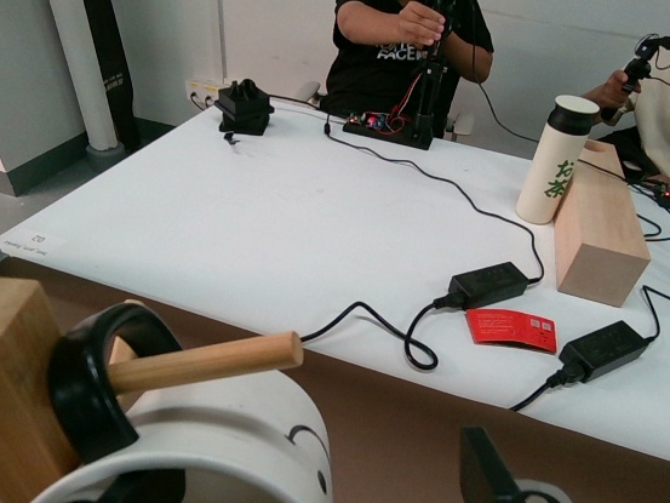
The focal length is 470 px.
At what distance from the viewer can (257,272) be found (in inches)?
26.30

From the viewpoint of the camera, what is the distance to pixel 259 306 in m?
0.61

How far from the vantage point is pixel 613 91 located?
3.605 ft

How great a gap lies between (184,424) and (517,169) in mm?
990

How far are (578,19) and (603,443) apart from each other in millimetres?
1714

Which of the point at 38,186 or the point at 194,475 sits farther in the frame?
the point at 38,186

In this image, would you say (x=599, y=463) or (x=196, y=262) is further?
(x=196, y=262)

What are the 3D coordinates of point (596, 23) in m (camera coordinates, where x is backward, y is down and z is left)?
(-1.678, -0.832, -0.955)

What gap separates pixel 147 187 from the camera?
32.03 inches

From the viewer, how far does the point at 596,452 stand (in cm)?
47.3

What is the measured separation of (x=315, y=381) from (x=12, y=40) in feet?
6.33

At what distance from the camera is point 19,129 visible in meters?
1.90

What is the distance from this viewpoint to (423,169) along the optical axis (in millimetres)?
958

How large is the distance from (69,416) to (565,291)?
0.69 metres

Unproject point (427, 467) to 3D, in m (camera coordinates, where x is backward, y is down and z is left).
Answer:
(-0.448, 0.211, -0.090)

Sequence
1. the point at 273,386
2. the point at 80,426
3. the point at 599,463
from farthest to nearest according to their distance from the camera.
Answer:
the point at 599,463
the point at 273,386
the point at 80,426

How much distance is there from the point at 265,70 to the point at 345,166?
138.3 centimetres

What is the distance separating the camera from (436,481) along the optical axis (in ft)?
1.44

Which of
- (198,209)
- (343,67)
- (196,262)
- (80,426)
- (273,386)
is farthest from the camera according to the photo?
(343,67)

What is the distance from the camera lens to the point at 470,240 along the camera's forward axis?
77.2 cm

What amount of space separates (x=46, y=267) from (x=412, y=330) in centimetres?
49.0

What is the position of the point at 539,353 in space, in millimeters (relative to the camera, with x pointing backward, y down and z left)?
(-588, 131, -263)
